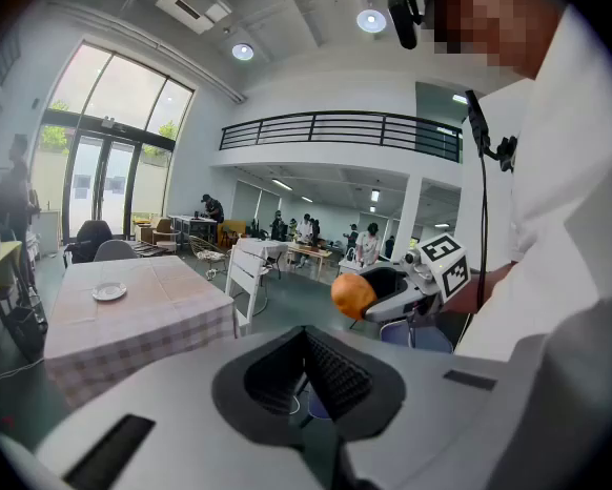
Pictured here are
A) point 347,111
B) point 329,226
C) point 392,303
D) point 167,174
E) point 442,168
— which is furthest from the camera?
point 329,226

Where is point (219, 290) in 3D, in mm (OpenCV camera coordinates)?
(-416, 218, 687)

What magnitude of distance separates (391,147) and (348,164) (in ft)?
2.86

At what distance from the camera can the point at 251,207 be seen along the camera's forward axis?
6293 mm

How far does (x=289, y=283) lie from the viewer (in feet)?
10.42

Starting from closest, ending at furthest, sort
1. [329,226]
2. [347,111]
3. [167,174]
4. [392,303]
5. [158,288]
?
[392,303], [158,288], [347,111], [167,174], [329,226]

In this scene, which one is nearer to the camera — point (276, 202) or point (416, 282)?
point (416, 282)

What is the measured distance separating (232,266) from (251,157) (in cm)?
358.7

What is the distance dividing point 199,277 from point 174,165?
177.73 inches

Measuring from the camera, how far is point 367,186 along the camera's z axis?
400.5 cm

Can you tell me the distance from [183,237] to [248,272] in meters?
3.30

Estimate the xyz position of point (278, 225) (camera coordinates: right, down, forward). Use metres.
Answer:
(-1.027, -0.722, 5.779)

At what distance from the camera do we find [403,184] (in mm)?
3369

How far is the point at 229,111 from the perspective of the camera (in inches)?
160.94

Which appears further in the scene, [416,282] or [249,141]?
[249,141]

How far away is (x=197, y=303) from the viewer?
0.54 m

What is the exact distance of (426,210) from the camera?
426.2 centimetres

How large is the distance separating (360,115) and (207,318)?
4.06 meters

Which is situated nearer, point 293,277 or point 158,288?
point 158,288

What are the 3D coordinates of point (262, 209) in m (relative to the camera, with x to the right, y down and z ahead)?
(-1.792, -1.459, 6.335)

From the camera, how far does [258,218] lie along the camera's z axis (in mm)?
6458

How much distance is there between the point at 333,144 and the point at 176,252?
13.350ft

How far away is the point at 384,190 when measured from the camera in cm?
404.5
